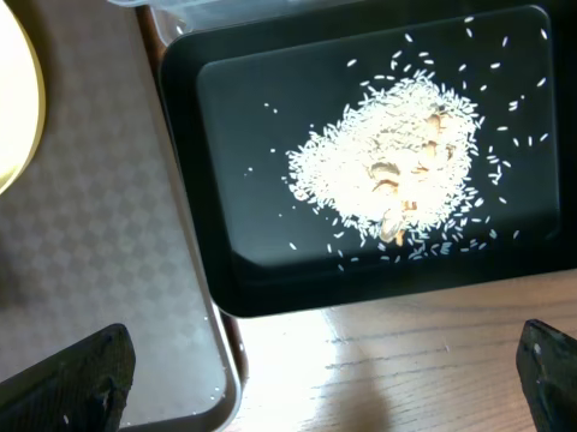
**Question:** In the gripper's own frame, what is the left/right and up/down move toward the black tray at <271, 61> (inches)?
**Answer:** The gripper should go 1.3 in to the left and 2.2 in up.

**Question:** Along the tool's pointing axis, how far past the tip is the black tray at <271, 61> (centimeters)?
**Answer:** I'd say 22.0 cm.

